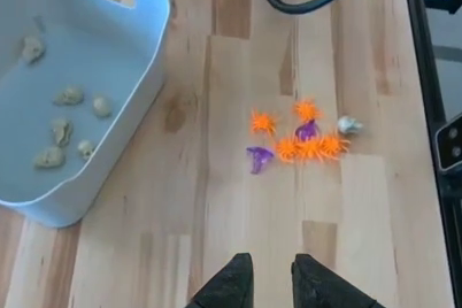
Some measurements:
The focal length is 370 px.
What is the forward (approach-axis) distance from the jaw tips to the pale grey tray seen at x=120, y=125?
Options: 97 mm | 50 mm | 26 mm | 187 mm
187 mm
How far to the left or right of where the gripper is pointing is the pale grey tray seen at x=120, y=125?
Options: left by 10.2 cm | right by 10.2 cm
left by 10.2 cm
